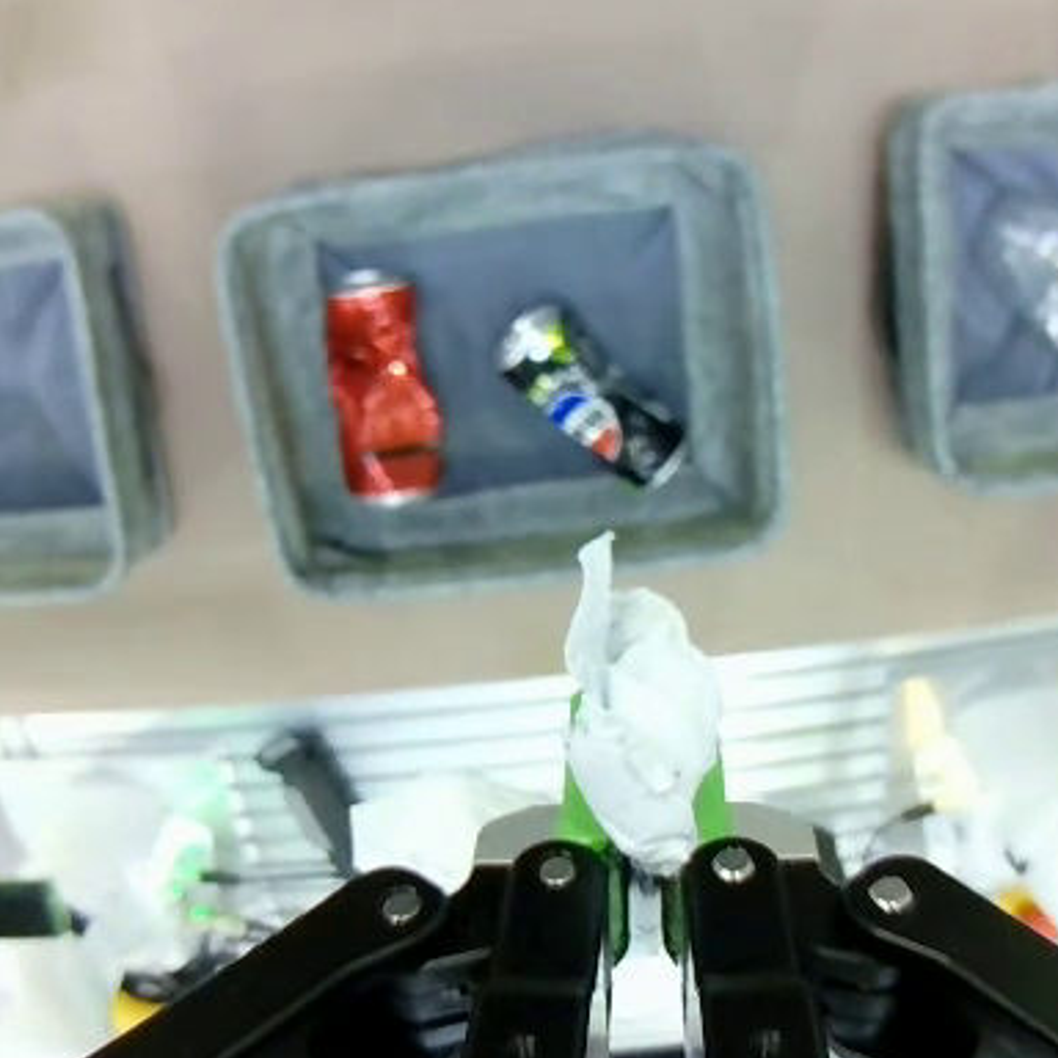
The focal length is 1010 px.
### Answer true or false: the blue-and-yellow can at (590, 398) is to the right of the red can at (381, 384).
true

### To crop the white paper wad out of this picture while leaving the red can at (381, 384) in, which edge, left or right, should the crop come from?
right

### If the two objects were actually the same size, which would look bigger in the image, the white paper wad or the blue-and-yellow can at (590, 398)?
the white paper wad

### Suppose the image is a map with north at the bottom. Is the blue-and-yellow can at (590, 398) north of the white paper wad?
no

